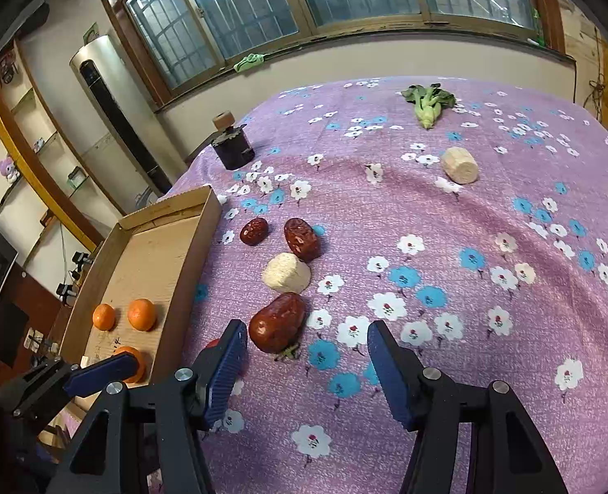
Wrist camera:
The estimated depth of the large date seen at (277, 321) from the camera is 0.163 meters.
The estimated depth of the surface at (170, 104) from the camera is 1.532 meters.
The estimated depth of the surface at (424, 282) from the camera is 0.168 meters.
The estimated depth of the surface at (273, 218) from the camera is 0.273 meters.
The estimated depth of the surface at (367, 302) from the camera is 0.174 meters.
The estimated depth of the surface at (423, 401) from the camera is 0.063 meters.
